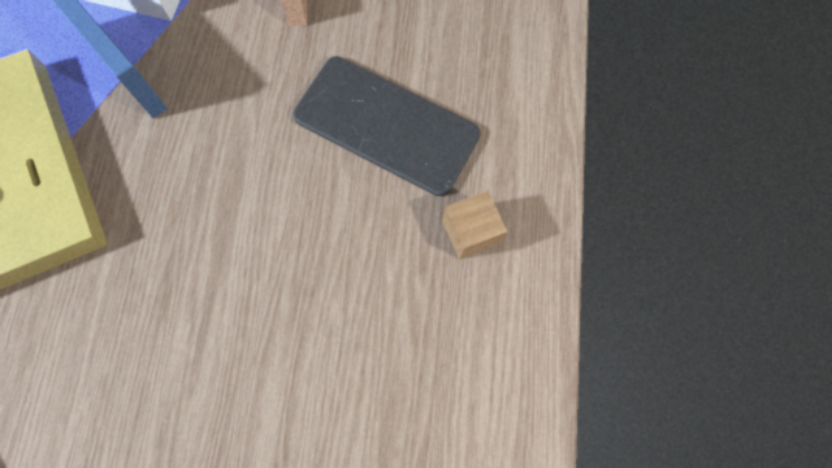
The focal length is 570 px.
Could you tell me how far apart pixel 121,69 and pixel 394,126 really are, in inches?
8.2
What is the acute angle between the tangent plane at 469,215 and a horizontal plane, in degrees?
0
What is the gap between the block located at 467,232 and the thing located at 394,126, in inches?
0.7
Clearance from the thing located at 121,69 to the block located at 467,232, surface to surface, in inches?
9.9
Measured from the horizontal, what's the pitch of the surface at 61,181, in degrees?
0
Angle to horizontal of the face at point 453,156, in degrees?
0
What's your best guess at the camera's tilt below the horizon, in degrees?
74
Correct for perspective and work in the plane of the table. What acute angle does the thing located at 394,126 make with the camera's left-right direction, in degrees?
28
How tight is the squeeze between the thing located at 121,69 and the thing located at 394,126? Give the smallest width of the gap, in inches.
4.2
